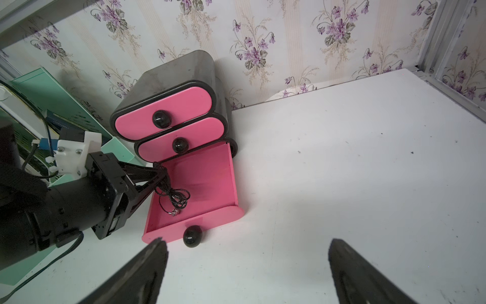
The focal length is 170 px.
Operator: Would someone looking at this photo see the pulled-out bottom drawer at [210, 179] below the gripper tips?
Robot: No.
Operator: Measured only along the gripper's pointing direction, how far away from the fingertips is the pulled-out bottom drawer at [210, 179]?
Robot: 0.239 m or so.
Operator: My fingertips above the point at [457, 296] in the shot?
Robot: Yes.
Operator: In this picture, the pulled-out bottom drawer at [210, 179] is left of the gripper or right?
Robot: My answer: left.
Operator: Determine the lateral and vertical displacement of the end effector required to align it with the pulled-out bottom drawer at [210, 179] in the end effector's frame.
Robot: It's 0.075 m left and 0.126 m down.
